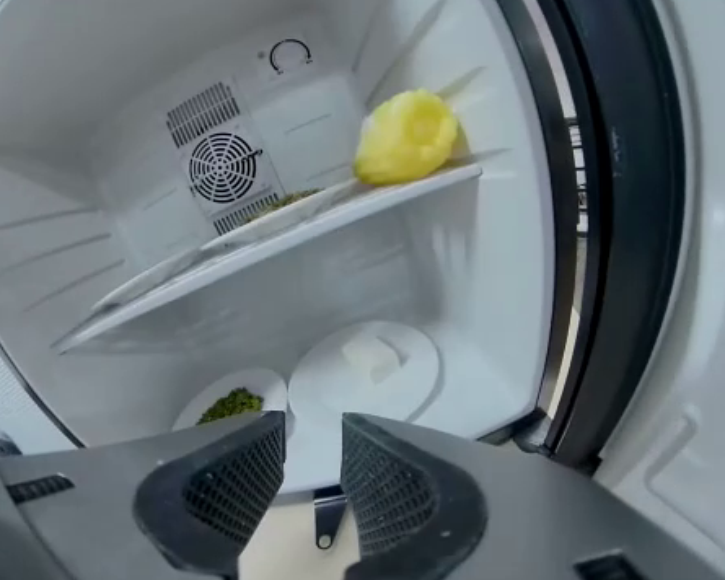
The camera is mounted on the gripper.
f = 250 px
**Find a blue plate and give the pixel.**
blue plate not found

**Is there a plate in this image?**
yes

